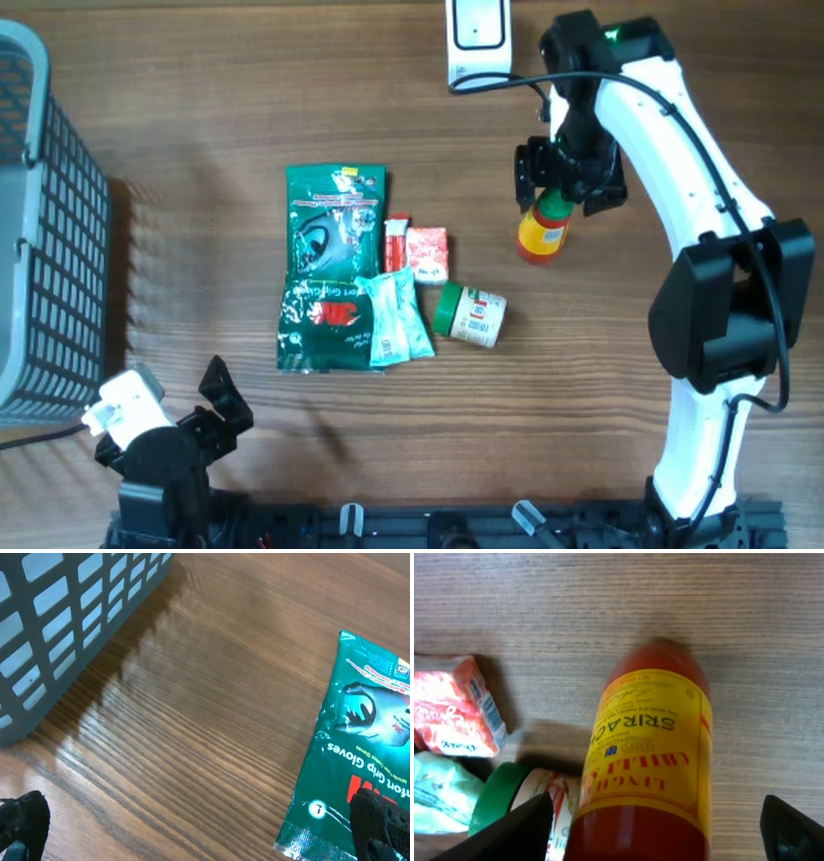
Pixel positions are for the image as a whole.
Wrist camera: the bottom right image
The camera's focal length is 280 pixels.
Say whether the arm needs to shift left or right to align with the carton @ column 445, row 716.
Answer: Pretty sure it's left.
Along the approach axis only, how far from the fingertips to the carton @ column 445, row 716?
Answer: Something like 0.092 m.
